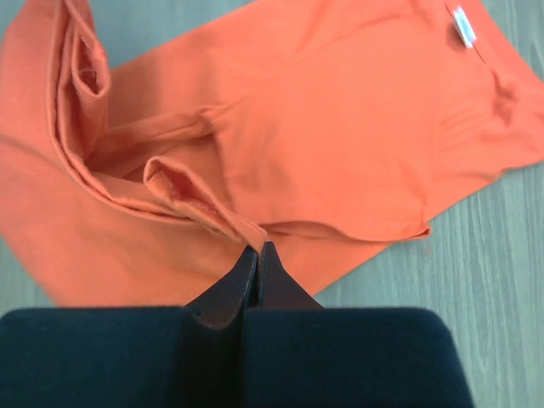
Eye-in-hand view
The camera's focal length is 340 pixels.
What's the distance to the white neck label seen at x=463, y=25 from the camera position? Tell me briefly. Approximately 28 centimeters.
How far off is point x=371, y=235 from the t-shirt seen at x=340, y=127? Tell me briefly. The distance is about 9 centimeters.
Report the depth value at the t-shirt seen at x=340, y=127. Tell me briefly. 27 centimeters or so.
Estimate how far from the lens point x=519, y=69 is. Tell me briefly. About 29 centimeters.
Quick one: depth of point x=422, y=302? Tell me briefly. 26 centimeters, roughly.
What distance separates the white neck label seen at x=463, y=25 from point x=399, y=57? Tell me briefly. Estimated: 6 centimeters.
